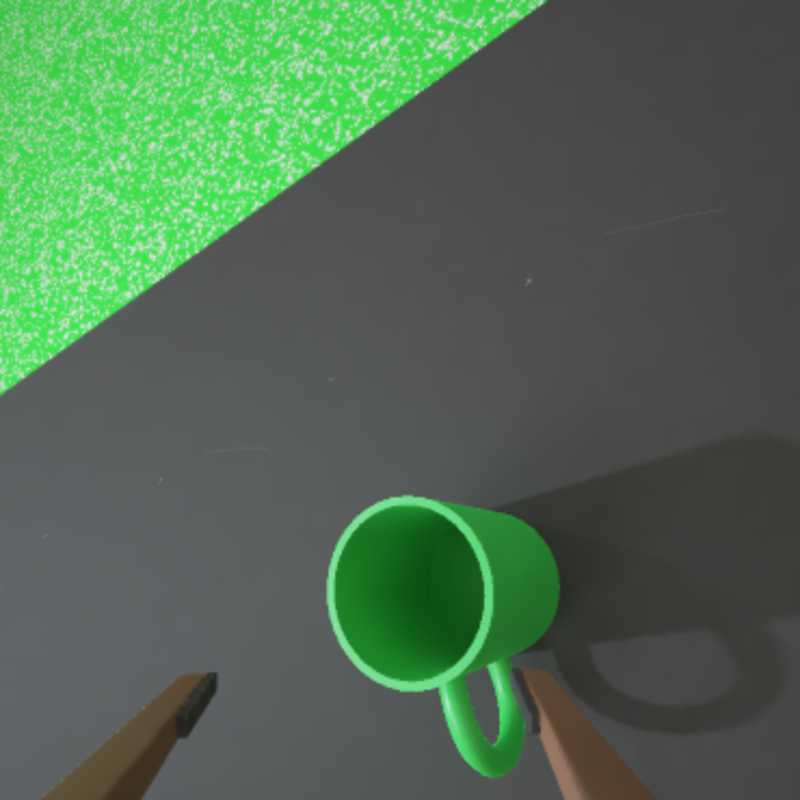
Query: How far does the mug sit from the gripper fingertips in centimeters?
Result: Approximately 15.0 cm.
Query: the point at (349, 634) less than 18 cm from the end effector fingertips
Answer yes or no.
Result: yes
